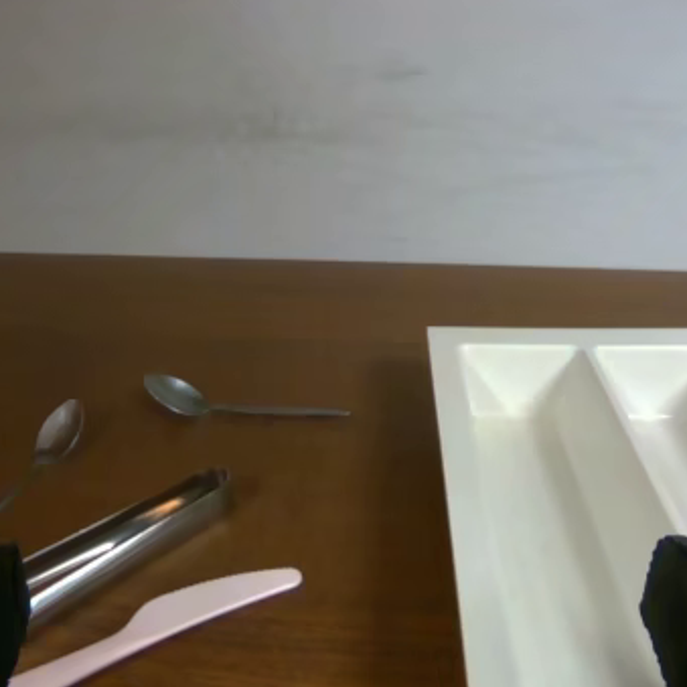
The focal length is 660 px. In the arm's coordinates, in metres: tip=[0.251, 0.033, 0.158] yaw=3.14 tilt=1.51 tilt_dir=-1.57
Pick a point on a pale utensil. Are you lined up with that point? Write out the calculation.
Pale utensil: pixel (209, 598)
Where the gripper would land, going straight down: below the picture
Gap right in the picture: about -0.061 m
Gap up in the picture: about 0.134 m
Picture right, in the arm's axes = (cos(yaw), sin(yaw)) = (cos(3.14), sin(3.14)) = (-1.000, 0.002)
Picture up, in the arm's axes = (-sin(yaw), cos(yaw)) = (-0.002, -1.000)
Move = gap right * picture right + gap up * picture up = -0.061 * (-1.000, 0.002) + 0.134 * (-0.002, -1.000) = (0.061, -0.134) m
Goal = tip + move = (0.251, 0.033) + (0.061, -0.134) = (0.312, -0.101) m
Distance to move = sqrt(0.061^2 + (-0.134)^2) = 0.147 m
Lined up (within 0.02 m)? 0.147 >= 0.02, so no
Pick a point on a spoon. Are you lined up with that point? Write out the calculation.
Spoon: pixel (169, 390)
Where the gripper would land, going straight down: below the picture
Gap right in the picture: about -0.112 m
Gap up in the picture: about 0.286 m
Picture right, in the arm's axes = (cos(yaw), sin(yaw)) = (cos(3.14), sin(3.14)) = (-1.000, 0.002)
Picture up, in the arm's axes = (-sin(yaw), cos(yaw)) = (-0.002, -1.000)
Move = gap right * picture right + gap up * picture up = -0.112 * (-1.000, 0.002) + 0.286 * (-0.002, -1.000) = (0.111, -0.286) m
Goal = tip + move = (0.251, 0.033) + (0.111, -0.286) = (0.362, -0.253) m
Distance to move = sqrt(0.111^2 + (-0.286)^2) = 0.307 m
Lined up (within 0.02 m)? 0.307 >= 0.02, so no
